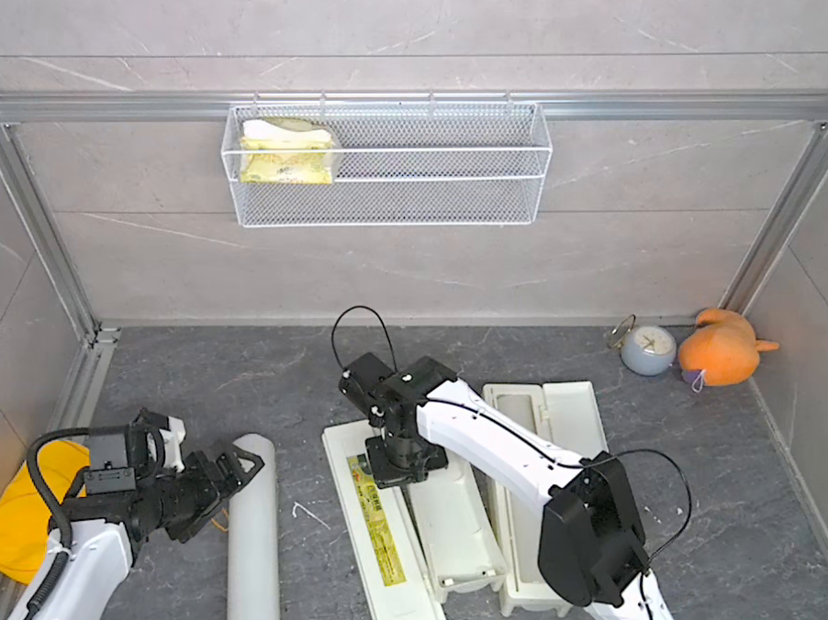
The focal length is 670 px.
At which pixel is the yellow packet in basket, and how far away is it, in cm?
(273, 150), 88.5 cm
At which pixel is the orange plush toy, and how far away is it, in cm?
(723, 345), 109.3 cm
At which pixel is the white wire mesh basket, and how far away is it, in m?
(323, 163), 0.884 m
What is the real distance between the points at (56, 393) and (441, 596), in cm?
77.4
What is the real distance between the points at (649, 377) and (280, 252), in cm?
67.0
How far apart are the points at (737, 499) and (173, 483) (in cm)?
81.4
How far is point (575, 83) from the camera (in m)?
0.922
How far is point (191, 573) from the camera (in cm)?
92.4
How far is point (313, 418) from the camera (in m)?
1.102
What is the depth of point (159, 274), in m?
1.187
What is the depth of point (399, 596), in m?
0.877
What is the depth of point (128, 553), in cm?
61.1
